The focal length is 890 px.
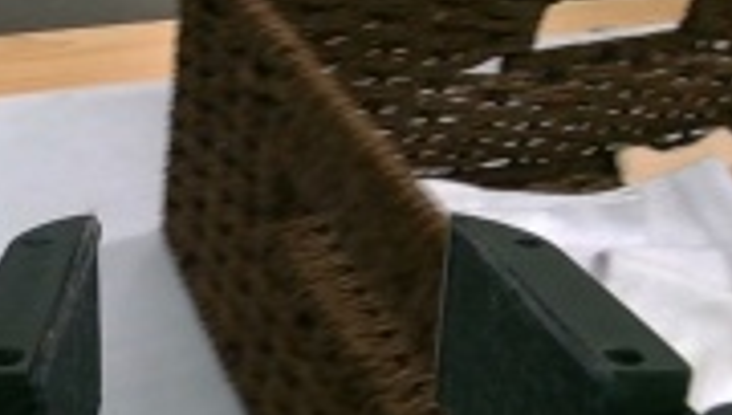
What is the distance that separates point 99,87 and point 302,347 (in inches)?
9.88

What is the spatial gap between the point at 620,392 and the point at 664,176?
0.328 m

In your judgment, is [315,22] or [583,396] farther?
[315,22]

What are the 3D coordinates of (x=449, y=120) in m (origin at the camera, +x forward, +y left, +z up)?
(0.370, -0.031, 0.035)

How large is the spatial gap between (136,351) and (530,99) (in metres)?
0.191

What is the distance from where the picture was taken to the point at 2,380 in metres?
0.068

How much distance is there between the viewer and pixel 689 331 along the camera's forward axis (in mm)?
308

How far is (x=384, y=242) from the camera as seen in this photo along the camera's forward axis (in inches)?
7.57

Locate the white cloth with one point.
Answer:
(620,246)

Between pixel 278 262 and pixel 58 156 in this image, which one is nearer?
pixel 278 262

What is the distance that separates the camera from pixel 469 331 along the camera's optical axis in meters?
0.101

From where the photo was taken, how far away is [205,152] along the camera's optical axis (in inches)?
11.10

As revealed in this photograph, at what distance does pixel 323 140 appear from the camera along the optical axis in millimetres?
210

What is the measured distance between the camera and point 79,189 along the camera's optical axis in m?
0.356

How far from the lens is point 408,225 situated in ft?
0.605

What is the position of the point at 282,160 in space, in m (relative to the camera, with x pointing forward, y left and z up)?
(0.233, 0.022, 0.012)

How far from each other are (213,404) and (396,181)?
0.427ft

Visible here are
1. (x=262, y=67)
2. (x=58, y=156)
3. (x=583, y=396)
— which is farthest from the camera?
(x=58, y=156)
